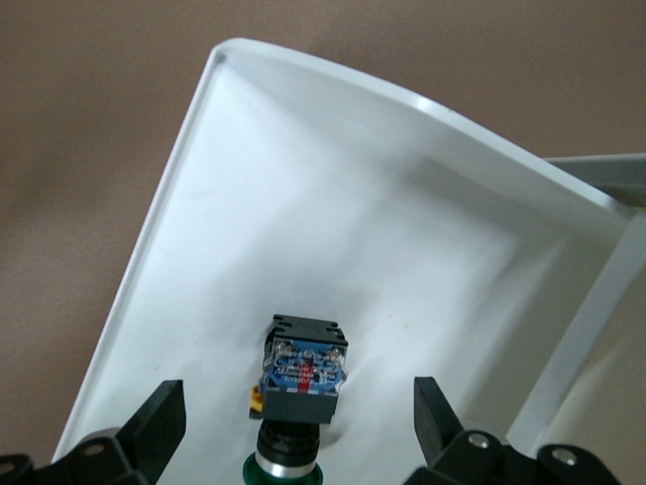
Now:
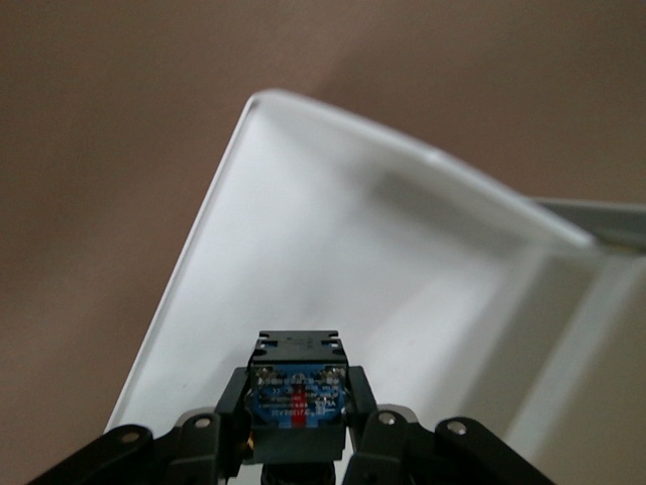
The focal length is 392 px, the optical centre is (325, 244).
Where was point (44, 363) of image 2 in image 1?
[27, 347]
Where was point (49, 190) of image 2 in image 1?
[24, 164]
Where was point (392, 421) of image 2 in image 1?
on the gripper
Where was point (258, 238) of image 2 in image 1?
[234, 206]
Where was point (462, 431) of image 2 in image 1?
on the gripper
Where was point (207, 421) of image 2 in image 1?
on the gripper
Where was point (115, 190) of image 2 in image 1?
[94, 163]
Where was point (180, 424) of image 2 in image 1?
on the gripper
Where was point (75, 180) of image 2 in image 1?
[51, 152]
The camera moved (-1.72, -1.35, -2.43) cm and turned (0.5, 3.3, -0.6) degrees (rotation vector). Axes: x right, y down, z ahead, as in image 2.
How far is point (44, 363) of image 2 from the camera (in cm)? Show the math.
Match in image 1: (27, 347)
Lens distortion: small
With the camera's turn undone = (27, 347) rotated by (-0.5, -3.3, 0.6) degrees = (-12, 352)
Parallax in x = -12 - 44 = -56 px
Pixels from centre = -12 - 325 = -337 px
Depth = (focal length · move right - pixels from centre · move ahead) / parallax = (392 · (-1.72) - (-337) · (-2.43)) / (-56) = (-674.24 - 818.91) / (-56) = -1493.15 / (-56) = 26.7 cm
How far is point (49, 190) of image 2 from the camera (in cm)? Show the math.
Match in image 1: (24, 164)
Lens distortion: small
With the camera's turn undone = (24, 164) rotated by (-0.5, -3.3, 0.6) degrees = (-12, 160)
Parallax in x = -12 - 49 = -61 px
Pixels from centre = -12 - 325 = -337 px
Depth = (focal length · move right - pixels from centre · move ahead) / parallax = (392 · (-1.72) - (-337) · (-2.43)) / (-61) = (-674.24 - 818.91) / (-61) = -1493.15 / (-61) = 24.5 cm
